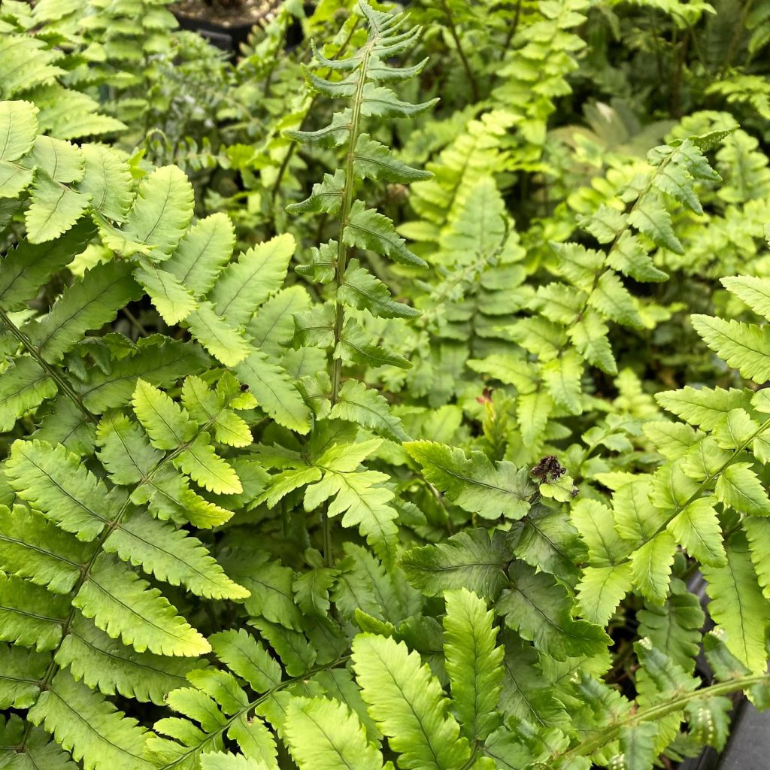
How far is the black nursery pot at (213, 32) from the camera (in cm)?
85.1
